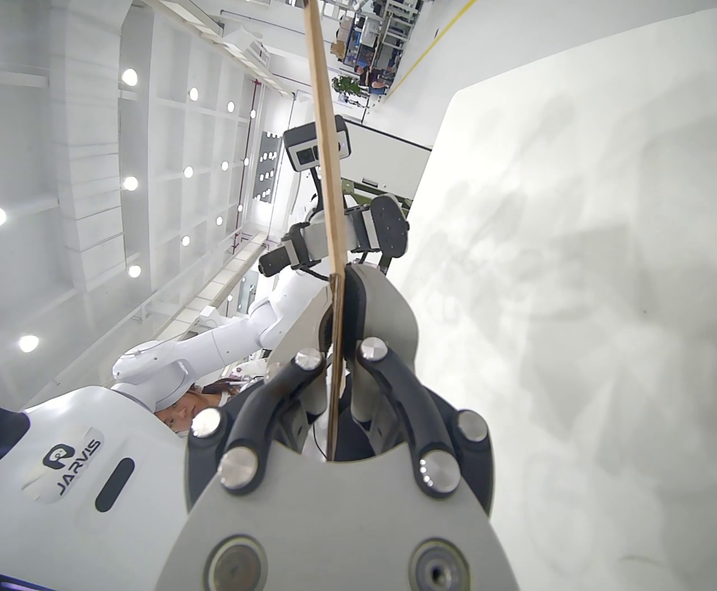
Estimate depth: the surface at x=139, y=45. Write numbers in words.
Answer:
three hundred fifty-six centimetres
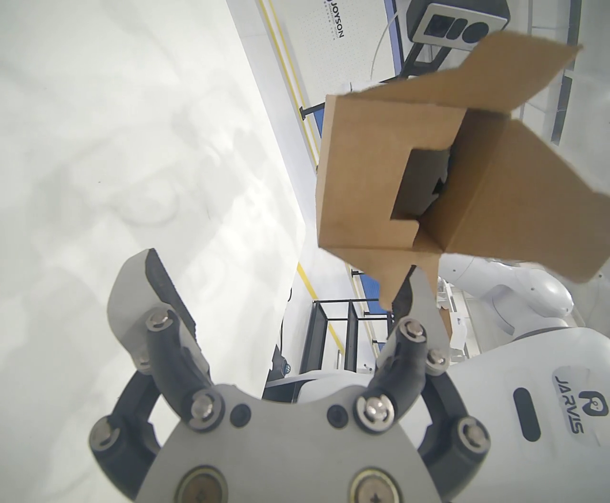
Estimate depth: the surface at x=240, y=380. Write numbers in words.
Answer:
thirty-six centimetres
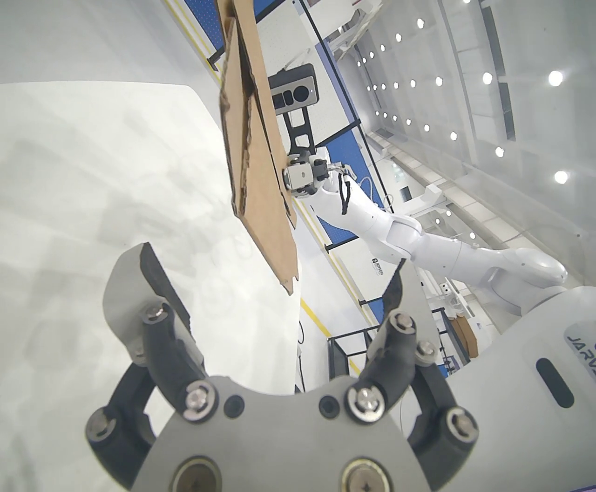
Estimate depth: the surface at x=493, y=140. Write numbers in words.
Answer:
three hundred eighty centimetres
